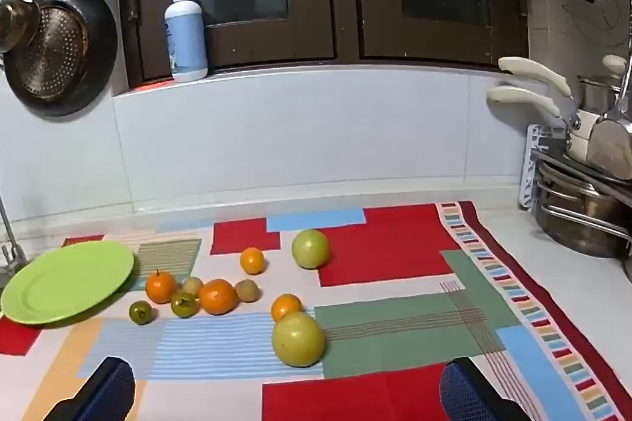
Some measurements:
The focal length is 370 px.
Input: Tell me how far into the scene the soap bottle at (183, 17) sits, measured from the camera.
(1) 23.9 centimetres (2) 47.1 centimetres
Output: (2)
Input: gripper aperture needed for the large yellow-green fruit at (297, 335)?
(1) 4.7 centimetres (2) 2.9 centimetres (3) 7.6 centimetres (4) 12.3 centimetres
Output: (1)
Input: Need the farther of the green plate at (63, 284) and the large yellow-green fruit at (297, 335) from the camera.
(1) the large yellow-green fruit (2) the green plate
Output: (2)
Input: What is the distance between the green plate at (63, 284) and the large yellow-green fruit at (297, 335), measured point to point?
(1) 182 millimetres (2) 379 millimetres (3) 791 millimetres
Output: (2)
